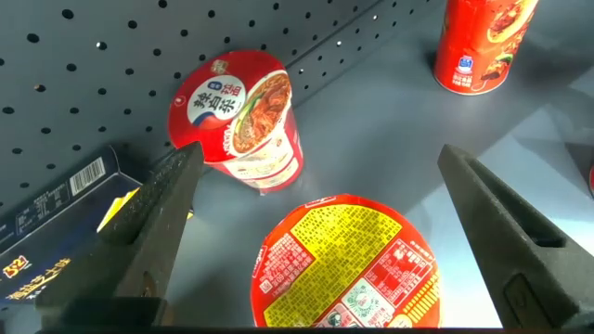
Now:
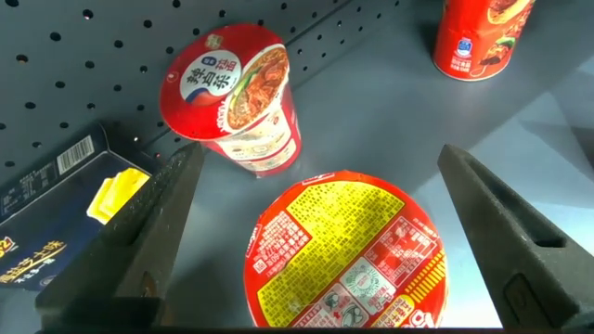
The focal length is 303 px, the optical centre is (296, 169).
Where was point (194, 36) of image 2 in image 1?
[200, 62]
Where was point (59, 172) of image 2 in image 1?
[72, 193]
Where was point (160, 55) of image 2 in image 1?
[168, 80]
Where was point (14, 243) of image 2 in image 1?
[28, 261]
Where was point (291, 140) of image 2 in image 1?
[294, 159]
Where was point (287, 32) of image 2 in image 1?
[288, 54]
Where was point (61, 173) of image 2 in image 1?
[74, 194]
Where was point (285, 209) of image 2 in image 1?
[289, 231]
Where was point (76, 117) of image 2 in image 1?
[88, 140]
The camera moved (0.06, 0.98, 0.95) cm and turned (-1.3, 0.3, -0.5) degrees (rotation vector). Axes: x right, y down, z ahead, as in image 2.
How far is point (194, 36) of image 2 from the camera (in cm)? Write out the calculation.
Same point in image 1: (200, 62)
Lens distortion: small
With the camera's turn undone = (200, 62) rotated by (1.3, -0.3, 0.5) degrees = (198, 53)
Shift in y = 53 - 36 = 17 px
Pixels from centre = 53 - 169 = -116 px
Depth = (focal length · move down - pixels from centre · move ahead) / shift = (303 · 0.98 - (-116) · 0.95) / 17 = (296.94 - (-110.2)) / 17 = 407.14 / 17 = 23.9 cm
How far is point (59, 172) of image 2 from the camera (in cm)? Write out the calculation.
Same point in image 1: (72, 193)
Lens distortion: small
With the camera's turn undone = (72, 193) rotated by (1.3, -0.3, 0.5) degrees = (70, 184)
Shift in y = 184 - 172 = 12 px
Pixels from centre = 184 - 169 = 15 px
Depth = (focal length · move down - pixels from centre · move ahead) / shift = (303 · 0.98 - 15 · 0.95) / 12 = (296.94 - 14.25) / 12 = 282.69 / 12 = 23.6 cm
